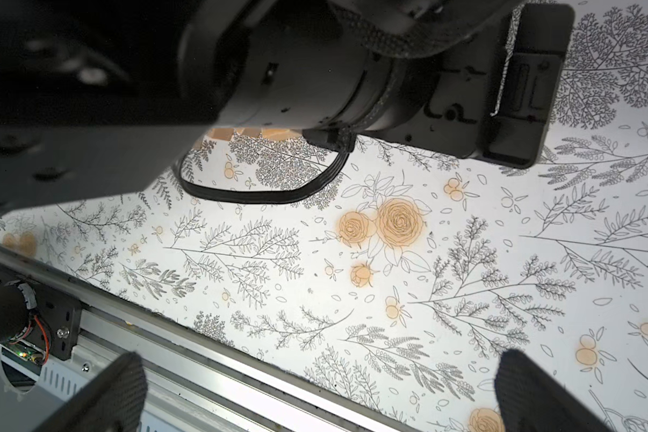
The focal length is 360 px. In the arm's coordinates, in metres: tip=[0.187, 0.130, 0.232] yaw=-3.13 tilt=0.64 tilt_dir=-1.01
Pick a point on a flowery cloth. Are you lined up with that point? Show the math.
Flowery cloth: pixel (635, 260)
Spot straight below the gripper: (415, 251)
Gap right in the picture ≈ 0.148 m
Gap up in the picture ≈ 0.002 m
Picture right, in the arm's axes = (cos(yaw), sin(yaw)) = (cos(-3.13), sin(-3.13)) = (-1.000, -0.012)
Picture up, in the arm's axes = (-sin(yaw), cos(yaw)) = (0.012, -1.000)
Move = gap right × picture right + gap up × picture up = 0.148 × (-1.000, -0.012) + 0.002 × (0.012, -1.000) = (-0.148, -0.004) m
New position = tip + move = (0.187, 0.130) + (-0.148, -0.004) = (0.039, 0.126) m
Length of the move = √((-0.148)² + (-0.004)²) = 0.148 m
Lined up (within 0.02 m)? 0.148 ≥ 0.02, so no
